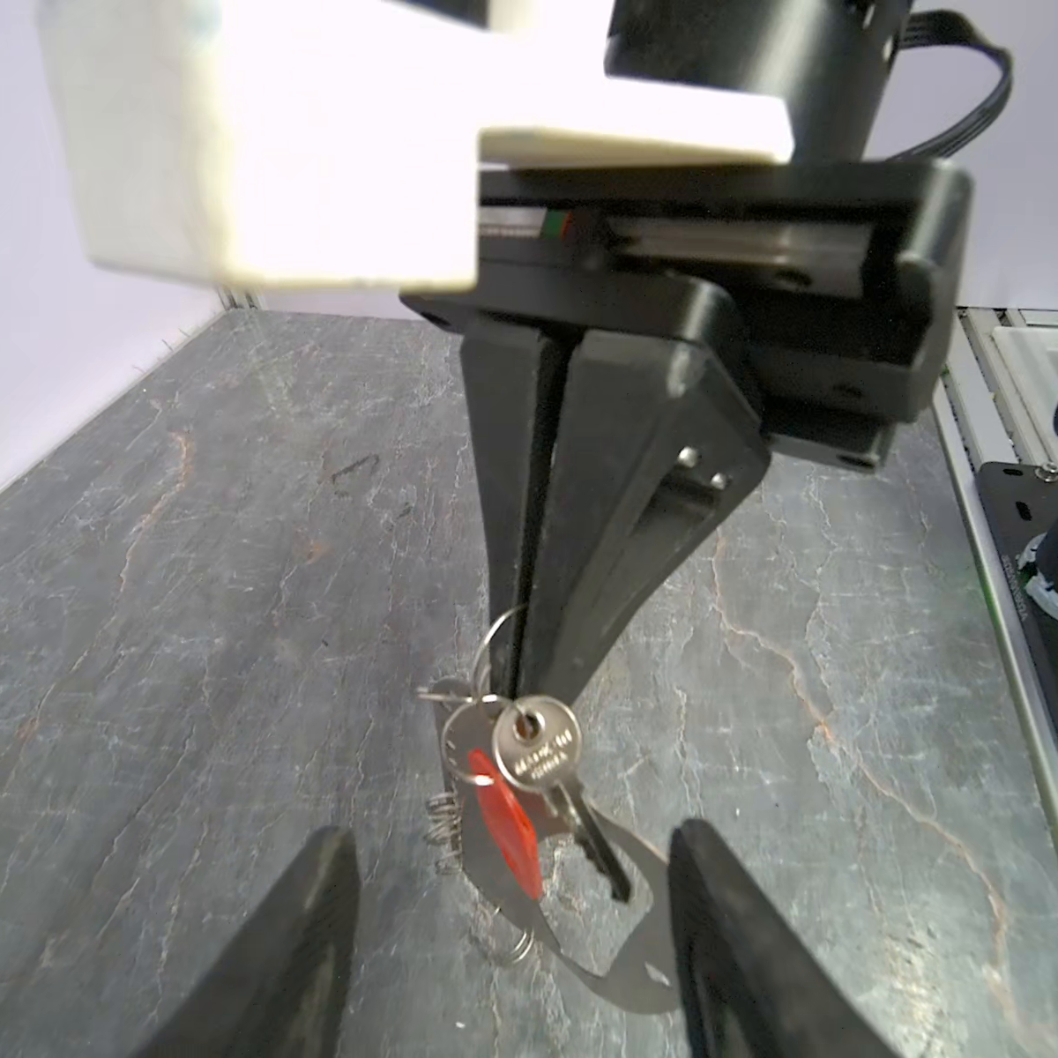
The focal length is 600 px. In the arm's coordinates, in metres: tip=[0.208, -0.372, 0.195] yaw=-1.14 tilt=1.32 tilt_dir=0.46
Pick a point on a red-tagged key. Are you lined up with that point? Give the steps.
Red-tagged key: pixel (536, 742)
Going straight down, the gripper lands: below the picture
Offset right in the picture ≈ 0.007 m
Offset up in the picture ≈ 0.025 m
Picture right, in the arm's axes = (cos(yaw), sin(yaw)) = (cos(-1.14), sin(-1.14)) = (0.418, -0.909)
Picture up, in the arm's axes = (-sin(yaw), cos(yaw)) = (0.909, 0.418)
Move = offset right * picture right + offset up * picture up = 0.007 * (0.418, -0.909) + 0.025 * (0.909, 0.418) = (0.026, 0.004) m
Goal = tip + move = (0.208, -0.372) + (0.026, 0.004) = (0.234, -0.368) m
Distance to move = sqrt(0.026^2 + 0.004^2) = 0.026 m
Lined up (within 0.02 m)? 0.026 >= 0.02, so no
